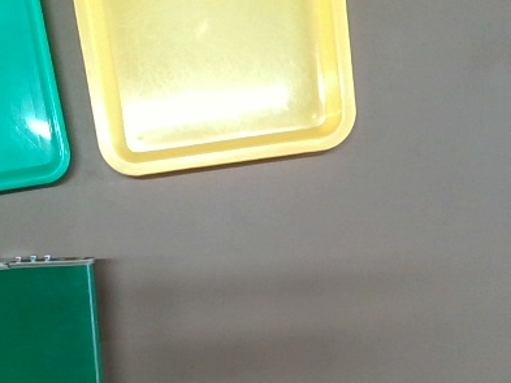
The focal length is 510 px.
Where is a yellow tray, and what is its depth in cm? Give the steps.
Pixel: (217, 55)
Edge pixels: (86, 66), (349, 42)
Size in the image = √((349 - 86)² + (66 - 42)²) = 264 px
Actual size ≈ 26.2 cm
Distance = focal length × actual size / size in the image = 510 × 26.2 / 264 = 50.6 cm
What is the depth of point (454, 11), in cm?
51.2
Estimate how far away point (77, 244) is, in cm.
55.4
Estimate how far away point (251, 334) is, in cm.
57.0
